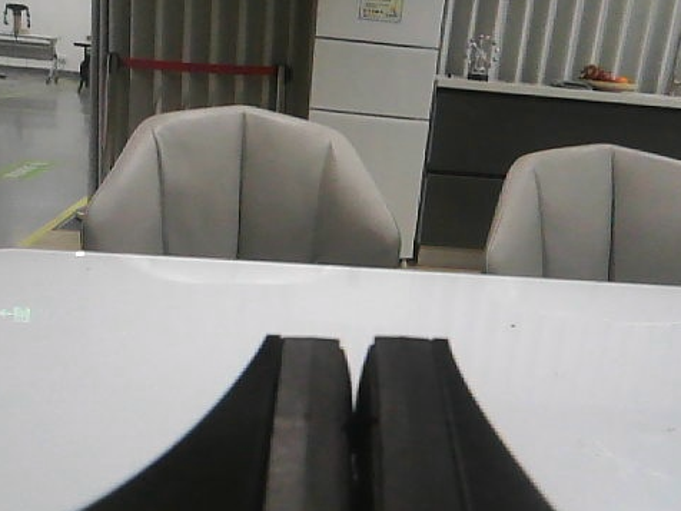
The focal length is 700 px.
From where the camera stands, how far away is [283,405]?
95 mm

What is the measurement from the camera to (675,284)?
44.41 inches

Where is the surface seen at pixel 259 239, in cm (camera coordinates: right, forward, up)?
(-13.8, 120.0, 2.7)

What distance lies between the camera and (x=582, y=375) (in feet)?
2.201

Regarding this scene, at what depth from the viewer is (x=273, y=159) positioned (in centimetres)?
119.3

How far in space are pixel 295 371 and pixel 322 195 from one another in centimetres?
108.3

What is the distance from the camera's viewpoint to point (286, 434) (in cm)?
8.9

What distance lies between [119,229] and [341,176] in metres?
0.363

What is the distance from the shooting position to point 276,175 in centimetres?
119.3

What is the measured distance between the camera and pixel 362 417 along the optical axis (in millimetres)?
102

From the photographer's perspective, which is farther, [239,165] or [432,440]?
[239,165]

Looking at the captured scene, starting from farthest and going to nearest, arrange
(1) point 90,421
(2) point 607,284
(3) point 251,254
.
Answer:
1. (3) point 251,254
2. (2) point 607,284
3. (1) point 90,421

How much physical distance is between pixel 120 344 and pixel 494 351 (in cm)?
36.0

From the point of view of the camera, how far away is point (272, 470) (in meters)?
0.083

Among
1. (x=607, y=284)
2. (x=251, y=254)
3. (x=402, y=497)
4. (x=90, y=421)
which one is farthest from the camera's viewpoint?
(x=251, y=254)

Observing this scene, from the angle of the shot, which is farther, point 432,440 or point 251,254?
point 251,254

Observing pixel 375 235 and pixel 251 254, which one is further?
pixel 251 254

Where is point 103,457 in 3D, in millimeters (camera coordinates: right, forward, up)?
(-157, 477, -134)

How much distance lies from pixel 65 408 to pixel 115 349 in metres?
0.108

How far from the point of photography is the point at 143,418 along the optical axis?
0.529 m

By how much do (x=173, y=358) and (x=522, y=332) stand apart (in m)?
0.371

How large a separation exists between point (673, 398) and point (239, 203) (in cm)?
76.7

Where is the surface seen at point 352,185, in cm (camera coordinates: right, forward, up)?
(2.0, 116.3, 11.7)
